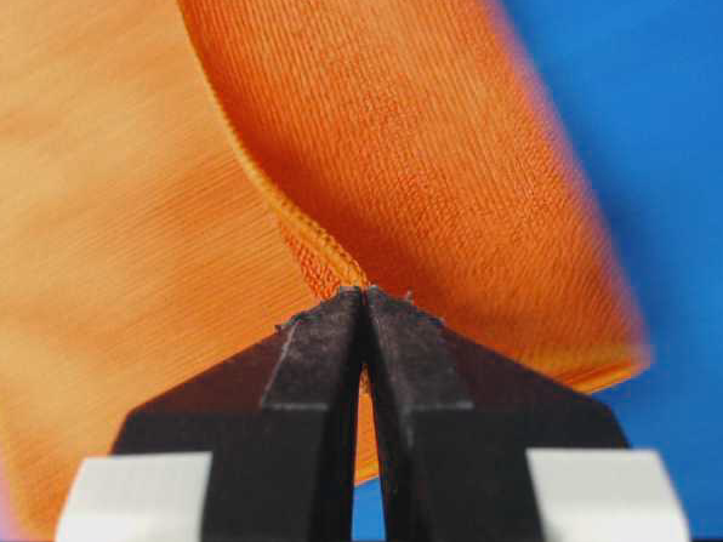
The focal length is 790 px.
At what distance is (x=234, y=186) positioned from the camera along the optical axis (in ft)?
0.755

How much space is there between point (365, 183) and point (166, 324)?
0.231 feet

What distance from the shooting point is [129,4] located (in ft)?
0.811

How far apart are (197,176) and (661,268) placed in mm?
133

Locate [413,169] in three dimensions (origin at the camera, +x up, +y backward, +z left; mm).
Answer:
(27, -209, -14)

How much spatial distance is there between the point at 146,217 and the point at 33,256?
40mm

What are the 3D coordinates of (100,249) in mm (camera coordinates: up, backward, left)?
(6, -234, 78)

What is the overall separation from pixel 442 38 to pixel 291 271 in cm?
7.7

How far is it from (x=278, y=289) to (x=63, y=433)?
77 millimetres

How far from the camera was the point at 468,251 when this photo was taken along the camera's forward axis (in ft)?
0.667

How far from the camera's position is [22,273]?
0.241 metres

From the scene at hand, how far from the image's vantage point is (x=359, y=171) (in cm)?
21.2

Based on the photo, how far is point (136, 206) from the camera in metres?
0.233

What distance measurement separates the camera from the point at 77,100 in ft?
0.810

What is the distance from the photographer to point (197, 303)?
0.737 feet

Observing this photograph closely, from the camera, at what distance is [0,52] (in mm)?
253

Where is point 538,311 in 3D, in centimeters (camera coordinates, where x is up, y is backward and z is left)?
(-1.0, -20.0, -4.5)

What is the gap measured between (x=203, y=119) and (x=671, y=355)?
0.485 feet
